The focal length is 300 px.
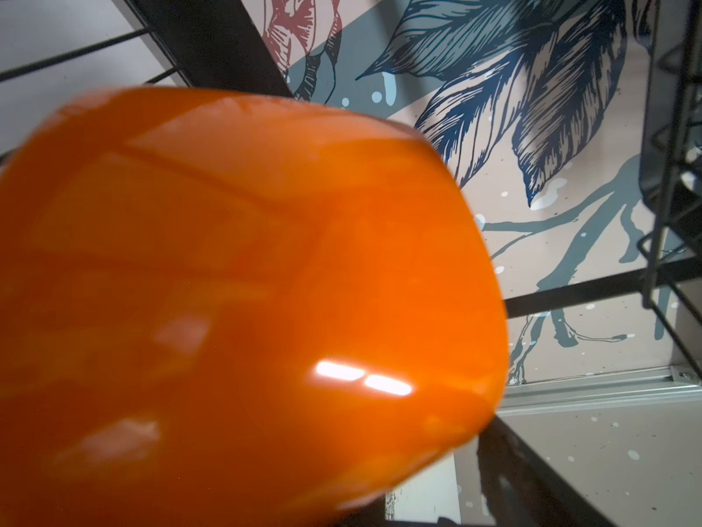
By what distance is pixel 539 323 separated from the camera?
0.491 meters

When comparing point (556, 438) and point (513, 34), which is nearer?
point (513, 34)

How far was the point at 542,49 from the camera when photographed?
10.37 inches

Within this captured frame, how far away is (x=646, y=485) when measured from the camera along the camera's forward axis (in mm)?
455

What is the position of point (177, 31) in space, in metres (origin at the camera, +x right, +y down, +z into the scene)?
(-0.084, -0.105, 0.141)

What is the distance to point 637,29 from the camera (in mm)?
250

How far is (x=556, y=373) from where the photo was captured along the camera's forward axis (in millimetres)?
564

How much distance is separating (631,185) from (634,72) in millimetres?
119

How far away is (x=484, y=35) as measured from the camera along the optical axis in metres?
0.260

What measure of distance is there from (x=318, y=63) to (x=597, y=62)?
254 millimetres

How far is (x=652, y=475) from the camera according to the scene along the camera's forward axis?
0.458 m

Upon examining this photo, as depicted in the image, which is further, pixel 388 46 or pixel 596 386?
pixel 596 386

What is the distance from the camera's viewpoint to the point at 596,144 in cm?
31.0

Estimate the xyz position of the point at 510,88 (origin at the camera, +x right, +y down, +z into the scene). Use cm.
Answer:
(15.4, -15.8, 28.5)

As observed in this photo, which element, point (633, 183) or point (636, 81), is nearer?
point (636, 81)

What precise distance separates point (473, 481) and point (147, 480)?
2.206 feet

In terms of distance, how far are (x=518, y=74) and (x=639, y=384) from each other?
549 mm

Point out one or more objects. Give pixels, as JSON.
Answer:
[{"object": "orange bowl", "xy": [211, 297]}]
